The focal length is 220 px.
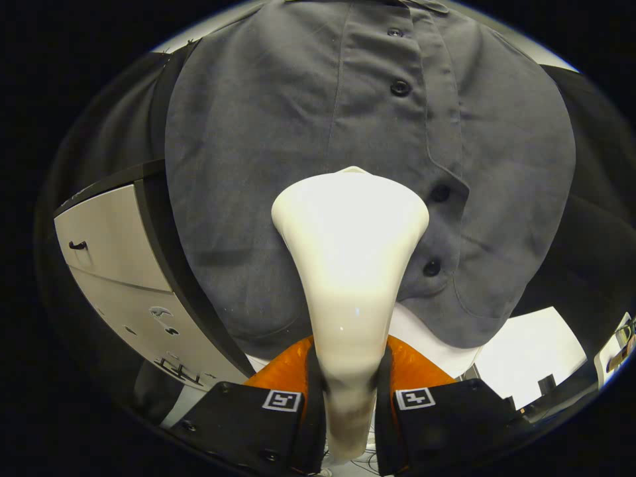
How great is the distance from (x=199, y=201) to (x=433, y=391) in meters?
0.21

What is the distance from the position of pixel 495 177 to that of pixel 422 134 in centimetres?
7.9

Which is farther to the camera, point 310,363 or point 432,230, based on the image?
point 432,230

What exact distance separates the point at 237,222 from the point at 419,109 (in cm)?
18.2

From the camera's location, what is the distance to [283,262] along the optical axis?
0.17 meters

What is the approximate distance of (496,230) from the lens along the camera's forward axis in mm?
146

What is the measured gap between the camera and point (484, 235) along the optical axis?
0.15 meters

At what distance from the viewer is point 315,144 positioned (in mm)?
153

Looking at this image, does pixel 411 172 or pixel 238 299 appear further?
pixel 238 299

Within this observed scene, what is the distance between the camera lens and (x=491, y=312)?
0.16 m

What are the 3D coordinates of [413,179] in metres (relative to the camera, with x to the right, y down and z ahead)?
(0.073, -0.054, 0.153)

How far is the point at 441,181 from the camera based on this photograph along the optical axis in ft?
0.49

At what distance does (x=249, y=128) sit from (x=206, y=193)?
7.0 cm

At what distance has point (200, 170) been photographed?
15.9 centimetres

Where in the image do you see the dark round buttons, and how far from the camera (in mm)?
(439, 193), 152 mm

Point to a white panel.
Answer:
(533,348)

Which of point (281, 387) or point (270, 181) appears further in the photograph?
point (270, 181)

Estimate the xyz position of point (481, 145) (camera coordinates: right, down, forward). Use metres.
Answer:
(0.135, -0.096, 0.131)

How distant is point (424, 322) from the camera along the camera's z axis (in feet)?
0.57
